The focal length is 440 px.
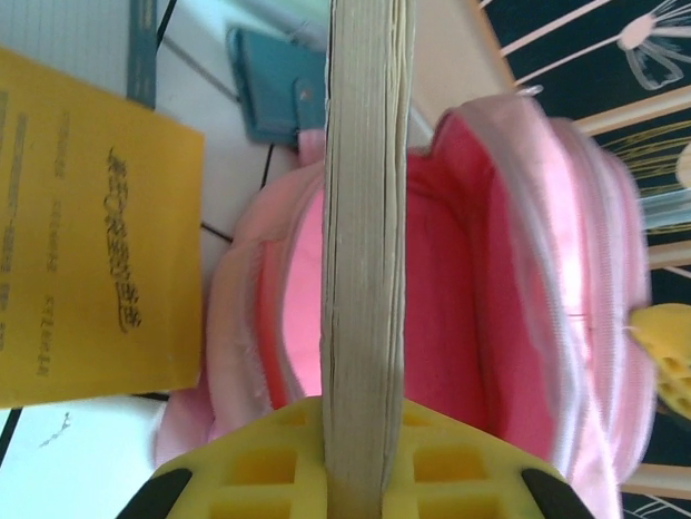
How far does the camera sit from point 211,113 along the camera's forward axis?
28.6cm

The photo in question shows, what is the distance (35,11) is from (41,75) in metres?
0.04

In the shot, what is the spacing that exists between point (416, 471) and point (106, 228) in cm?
18.7

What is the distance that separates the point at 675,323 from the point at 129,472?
29.2 centimetres

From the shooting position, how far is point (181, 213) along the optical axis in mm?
237

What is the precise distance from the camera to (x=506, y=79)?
565 millimetres

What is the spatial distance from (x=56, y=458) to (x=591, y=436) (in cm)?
23.4

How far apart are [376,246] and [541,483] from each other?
0.04 m

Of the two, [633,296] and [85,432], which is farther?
[633,296]

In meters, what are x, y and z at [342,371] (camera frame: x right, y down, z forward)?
(0.000, 0.016, 0.064)

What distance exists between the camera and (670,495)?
2.069ft

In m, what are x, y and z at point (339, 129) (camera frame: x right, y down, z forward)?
(-0.001, -0.019, 0.064)

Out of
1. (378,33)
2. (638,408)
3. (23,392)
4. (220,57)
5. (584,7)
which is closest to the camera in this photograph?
(378,33)

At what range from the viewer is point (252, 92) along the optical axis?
30.2 centimetres

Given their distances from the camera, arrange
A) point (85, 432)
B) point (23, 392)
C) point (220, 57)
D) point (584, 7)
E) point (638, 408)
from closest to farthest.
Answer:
point (23, 392), point (85, 432), point (638, 408), point (220, 57), point (584, 7)

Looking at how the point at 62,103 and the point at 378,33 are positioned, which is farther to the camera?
the point at 62,103

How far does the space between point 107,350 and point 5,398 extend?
0.04 meters

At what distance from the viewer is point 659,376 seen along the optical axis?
0.25m

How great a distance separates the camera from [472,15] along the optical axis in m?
0.49

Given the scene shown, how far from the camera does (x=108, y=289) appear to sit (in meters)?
0.20

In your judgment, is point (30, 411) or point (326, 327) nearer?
point (326, 327)

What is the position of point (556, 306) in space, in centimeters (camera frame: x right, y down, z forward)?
(9.6, 2.1, 19.9)

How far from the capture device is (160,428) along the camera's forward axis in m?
0.22
